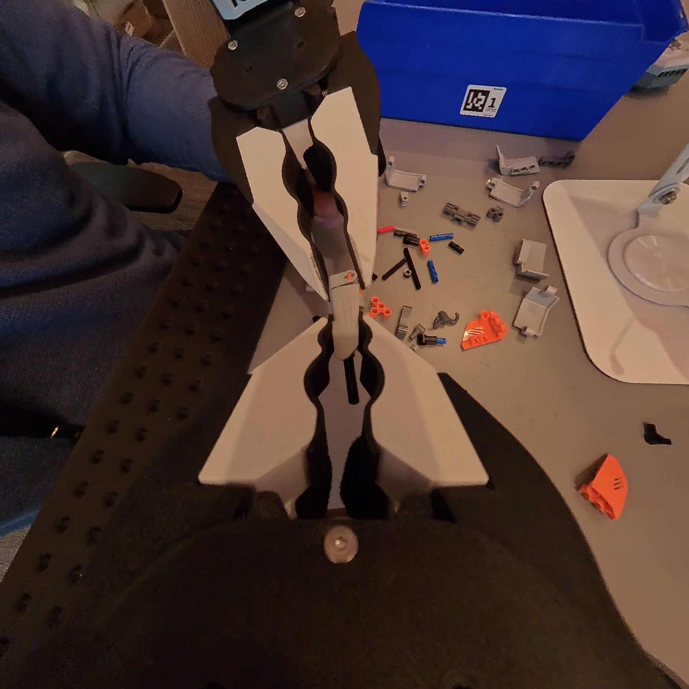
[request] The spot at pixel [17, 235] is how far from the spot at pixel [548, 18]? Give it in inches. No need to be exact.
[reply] Somewhere around 18 inches.
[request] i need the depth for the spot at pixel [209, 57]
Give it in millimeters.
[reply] Looks like 558 millimeters.
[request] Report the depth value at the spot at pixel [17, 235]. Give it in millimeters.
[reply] Close to 195 millimeters.
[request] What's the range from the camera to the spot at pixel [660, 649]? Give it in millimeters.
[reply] Somewhere near 181 millimeters.
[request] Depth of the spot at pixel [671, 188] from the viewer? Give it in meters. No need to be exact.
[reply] Somewhere near 0.28 meters.
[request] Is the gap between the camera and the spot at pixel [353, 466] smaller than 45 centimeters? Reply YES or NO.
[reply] YES
